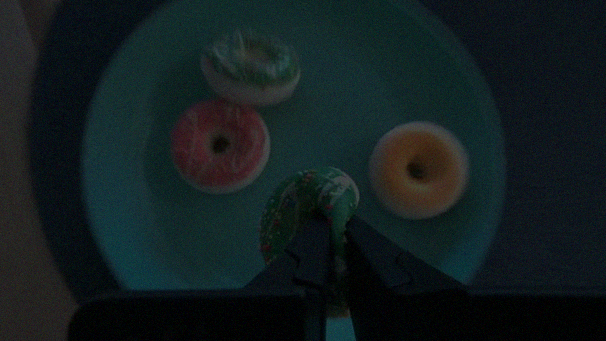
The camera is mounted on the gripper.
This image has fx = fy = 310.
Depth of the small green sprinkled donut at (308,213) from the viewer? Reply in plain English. The small green sprinkled donut at (308,213) sits about 3.9 in away.
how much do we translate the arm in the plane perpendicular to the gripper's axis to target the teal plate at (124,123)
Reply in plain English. That's 4.0 in to the left and 1.0 in up.
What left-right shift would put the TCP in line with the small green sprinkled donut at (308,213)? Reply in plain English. About 0.4 in to the left.
